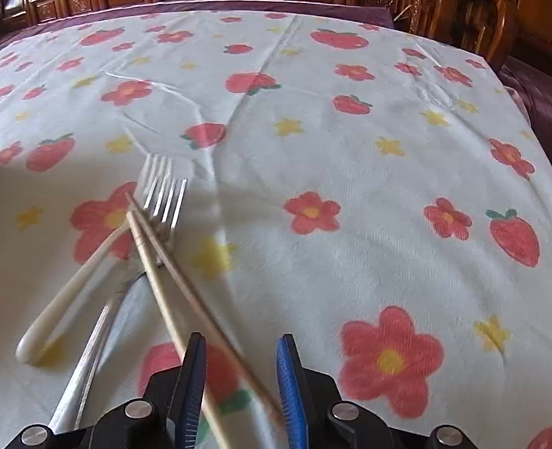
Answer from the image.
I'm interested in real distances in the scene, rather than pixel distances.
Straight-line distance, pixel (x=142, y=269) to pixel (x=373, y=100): 253 millimetres.
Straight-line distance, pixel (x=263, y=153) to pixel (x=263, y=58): 179 millimetres.
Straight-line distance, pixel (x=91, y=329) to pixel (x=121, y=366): 28 millimetres.
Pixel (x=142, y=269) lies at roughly 178 millimetres from the camera.
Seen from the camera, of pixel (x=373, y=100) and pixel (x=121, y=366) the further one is pixel (x=373, y=100).
